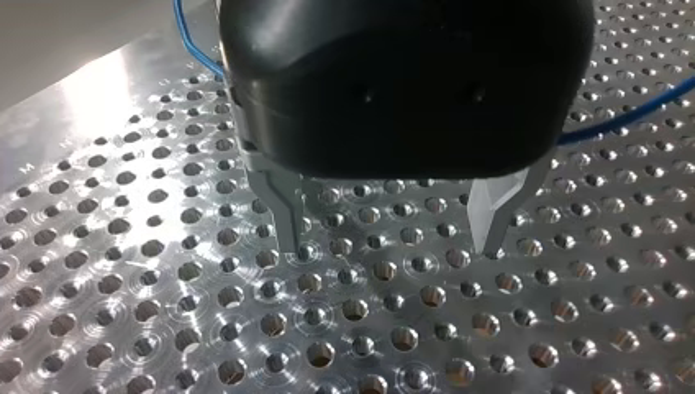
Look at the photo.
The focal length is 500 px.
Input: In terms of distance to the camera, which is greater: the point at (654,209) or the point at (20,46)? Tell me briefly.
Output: The point at (20,46).
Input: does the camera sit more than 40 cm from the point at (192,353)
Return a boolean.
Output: False
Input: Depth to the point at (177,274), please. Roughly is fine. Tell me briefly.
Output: 19 cm, roughly.
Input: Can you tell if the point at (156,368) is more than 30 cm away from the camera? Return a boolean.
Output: False
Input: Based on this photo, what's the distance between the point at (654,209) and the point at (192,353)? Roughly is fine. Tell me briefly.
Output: Best guess: 19 cm.
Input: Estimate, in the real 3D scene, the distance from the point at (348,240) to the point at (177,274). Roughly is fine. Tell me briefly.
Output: About 7 cm apart.
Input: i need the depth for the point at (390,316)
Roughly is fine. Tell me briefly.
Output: About 17 cm from the camera.
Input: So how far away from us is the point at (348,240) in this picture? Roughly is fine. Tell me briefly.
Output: Somewhere near 20 cm.
